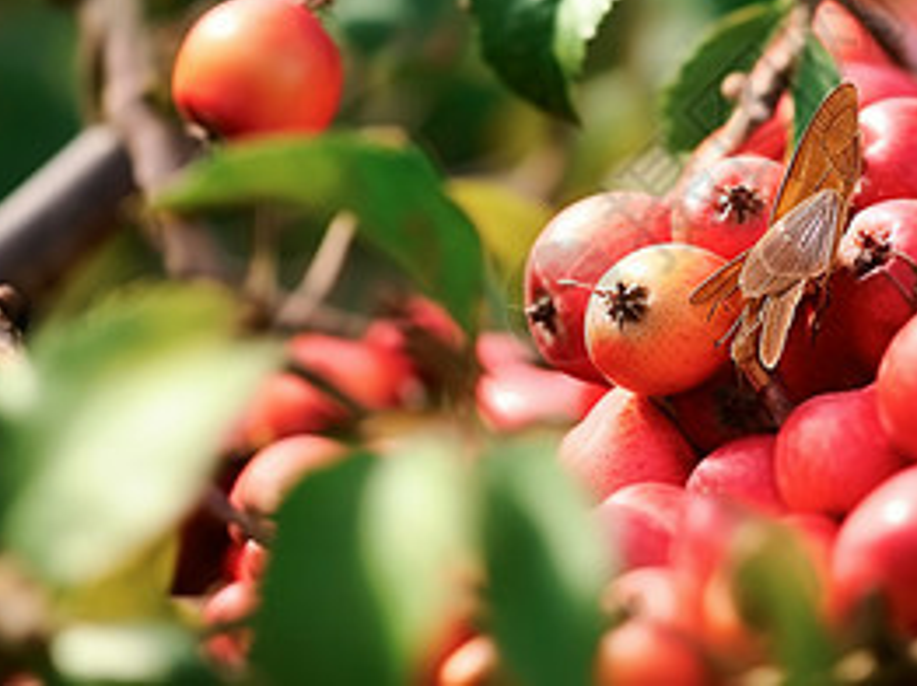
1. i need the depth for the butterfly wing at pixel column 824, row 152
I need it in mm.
280
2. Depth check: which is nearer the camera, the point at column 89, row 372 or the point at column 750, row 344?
point at column 89, row 372
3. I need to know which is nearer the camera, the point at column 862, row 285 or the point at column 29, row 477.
point at column 29, row 477
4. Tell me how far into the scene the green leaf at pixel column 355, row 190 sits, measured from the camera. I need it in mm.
267
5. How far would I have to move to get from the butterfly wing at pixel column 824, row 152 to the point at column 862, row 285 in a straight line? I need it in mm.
13
